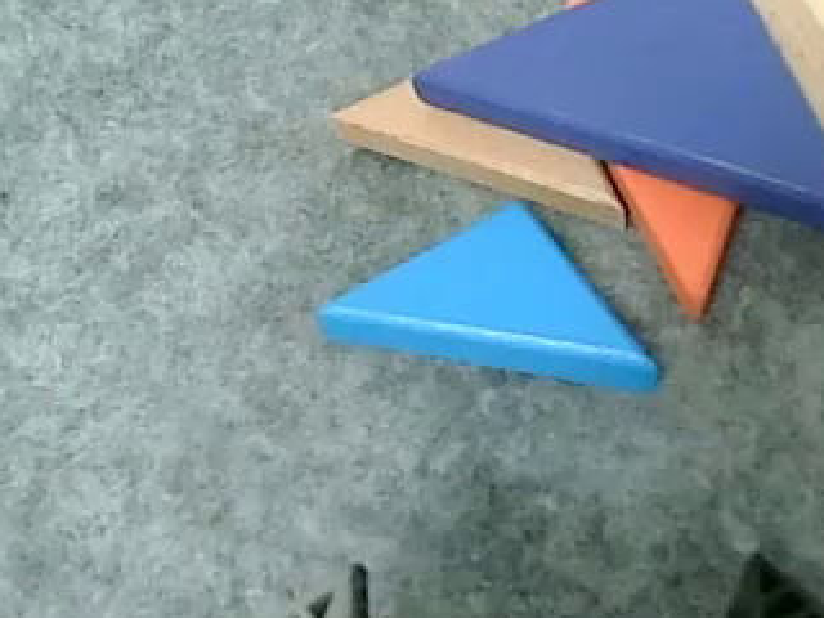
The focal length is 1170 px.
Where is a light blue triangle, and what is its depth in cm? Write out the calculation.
Location: (505, 299)
Edge pixels: (486, 363), (512, 205)
Apparent size = √((512 − 486)² + (363 − 205)²) = 160 px
Real size ≈ 2.2 cm
Depth = focal length × real size ÷ apparent size = 1170 × 2.2 ÷ 160 = 16.1 cm
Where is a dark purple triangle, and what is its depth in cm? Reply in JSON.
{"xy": [660, 83], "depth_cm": 14.4}
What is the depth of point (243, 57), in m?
0.177
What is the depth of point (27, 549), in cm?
16.0
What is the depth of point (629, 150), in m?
0.144
